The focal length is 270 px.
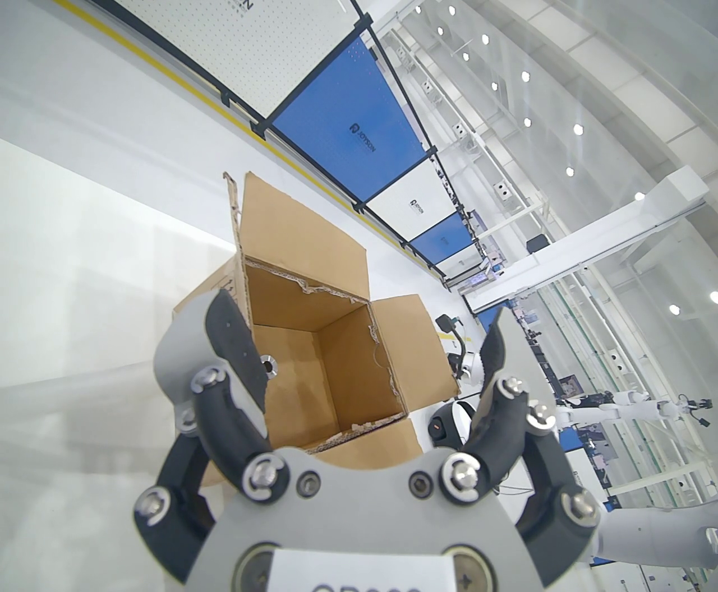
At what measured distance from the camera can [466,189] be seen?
5.871 meters

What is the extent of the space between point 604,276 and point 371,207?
5.216 m

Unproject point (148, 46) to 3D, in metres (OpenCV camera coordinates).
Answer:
(-1.376, -1.591, 1.540)

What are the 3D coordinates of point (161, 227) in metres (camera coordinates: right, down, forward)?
(-0.336, -0.114, 0.432)

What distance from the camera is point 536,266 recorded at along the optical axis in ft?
17.322

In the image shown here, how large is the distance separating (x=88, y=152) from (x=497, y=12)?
732.3cm

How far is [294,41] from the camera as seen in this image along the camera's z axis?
1659 millimetres

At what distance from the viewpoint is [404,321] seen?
547mm

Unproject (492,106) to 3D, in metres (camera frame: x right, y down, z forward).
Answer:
(3.001, -4.438, 6.039)

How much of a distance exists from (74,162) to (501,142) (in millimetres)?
7349

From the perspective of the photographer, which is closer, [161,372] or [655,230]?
[161,372]

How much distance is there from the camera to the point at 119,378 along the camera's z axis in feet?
0.979

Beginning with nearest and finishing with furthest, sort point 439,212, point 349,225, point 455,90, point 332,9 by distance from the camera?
1. point 332,9
2. point 349,225
3. point 439,212
4. point 455,90

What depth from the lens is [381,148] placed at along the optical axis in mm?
2566

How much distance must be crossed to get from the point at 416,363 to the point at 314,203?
219.9 centimetres

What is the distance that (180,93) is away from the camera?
5.362ft

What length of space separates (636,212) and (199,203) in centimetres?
616.2

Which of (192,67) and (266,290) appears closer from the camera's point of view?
(266,290)

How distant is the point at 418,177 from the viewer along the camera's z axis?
3.048 metres

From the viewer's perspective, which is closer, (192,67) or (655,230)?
(192,67)

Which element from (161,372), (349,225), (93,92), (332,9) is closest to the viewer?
(161,372)

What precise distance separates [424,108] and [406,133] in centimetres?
414.9

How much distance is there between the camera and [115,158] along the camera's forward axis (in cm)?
108.0
